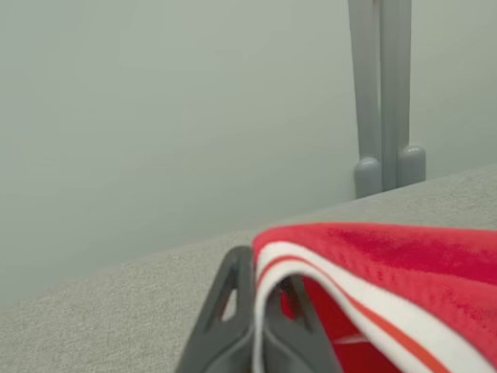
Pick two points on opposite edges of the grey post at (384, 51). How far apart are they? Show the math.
Real size ~ 7.9 cm
Opposite edges: (351, 53), (411, 50)
Size in pixels = sqrt((411 - 351)**2 + (53 - 50)**2) = 60 px
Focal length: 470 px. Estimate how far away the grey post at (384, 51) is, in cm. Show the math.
Distance from the camera = focal length * real size / size in pixels = 470 * 7.9 / 60 = 61.9 cm
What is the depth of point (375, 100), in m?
0.63
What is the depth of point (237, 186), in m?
0.66
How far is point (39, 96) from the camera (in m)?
0.55
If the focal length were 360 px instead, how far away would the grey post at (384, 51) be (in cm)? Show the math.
Distance from the camera = focal length * real size / size in pixels = 360 * 7.9 / 60 = 47.4 cm
